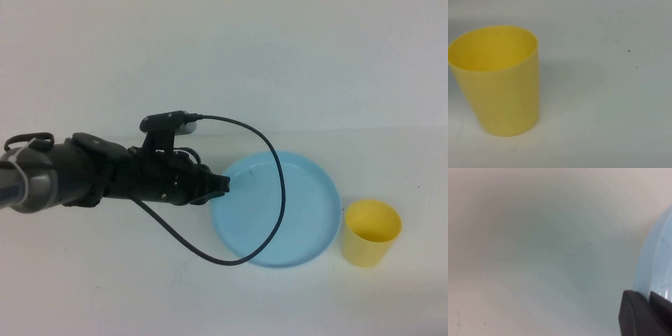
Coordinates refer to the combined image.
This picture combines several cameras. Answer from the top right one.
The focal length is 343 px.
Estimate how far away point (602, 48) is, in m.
0.42
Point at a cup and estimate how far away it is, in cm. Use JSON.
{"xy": [496, 79], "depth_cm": 26.9}
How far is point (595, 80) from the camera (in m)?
0.37
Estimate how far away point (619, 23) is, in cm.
46.4
